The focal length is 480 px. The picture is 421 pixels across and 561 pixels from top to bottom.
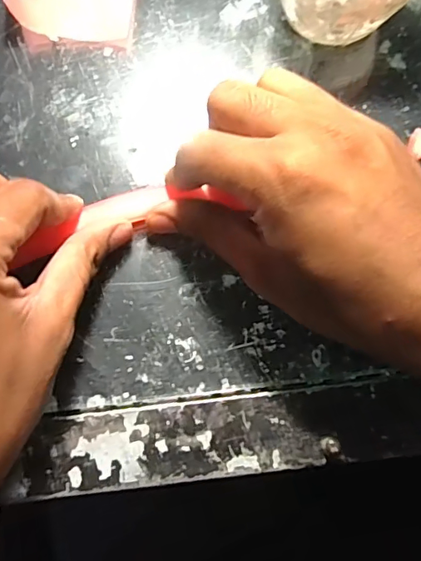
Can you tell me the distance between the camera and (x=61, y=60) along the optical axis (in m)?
0.25

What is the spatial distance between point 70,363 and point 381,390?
141mm

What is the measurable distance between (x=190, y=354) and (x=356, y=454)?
0.08 metres

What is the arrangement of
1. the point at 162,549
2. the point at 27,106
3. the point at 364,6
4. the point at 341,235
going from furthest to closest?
the point at 162,549 > the point at 27,106 > the point at 364,6 > the point at 341,235

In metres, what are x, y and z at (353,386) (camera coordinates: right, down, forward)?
(0.064, 0.047, 0.228)

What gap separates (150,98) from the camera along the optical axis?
253 mm

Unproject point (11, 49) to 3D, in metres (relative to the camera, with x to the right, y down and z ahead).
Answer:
(-0.114, -0.132, 0.254)

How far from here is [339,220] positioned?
162 millimetres

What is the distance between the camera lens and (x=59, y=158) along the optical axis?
243mm

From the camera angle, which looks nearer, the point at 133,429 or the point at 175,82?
the point at 133,429

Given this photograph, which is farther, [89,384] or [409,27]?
[409,27]

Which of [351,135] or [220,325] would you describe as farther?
[220,325]

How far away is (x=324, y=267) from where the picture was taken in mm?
168

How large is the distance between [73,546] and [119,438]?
10.96 inches

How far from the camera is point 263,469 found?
21.9cm

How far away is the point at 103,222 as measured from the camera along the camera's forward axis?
218 mm

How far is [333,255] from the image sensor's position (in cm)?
16.6

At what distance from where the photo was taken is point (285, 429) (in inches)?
8.76

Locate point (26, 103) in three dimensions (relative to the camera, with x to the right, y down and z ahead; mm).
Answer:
(-101, -97, 247)

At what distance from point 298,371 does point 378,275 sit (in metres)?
0.07

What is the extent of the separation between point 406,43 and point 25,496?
0.30 m

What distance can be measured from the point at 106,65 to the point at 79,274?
0.13 m

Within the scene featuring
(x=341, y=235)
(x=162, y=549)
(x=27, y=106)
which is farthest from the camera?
(x=162, y=549)
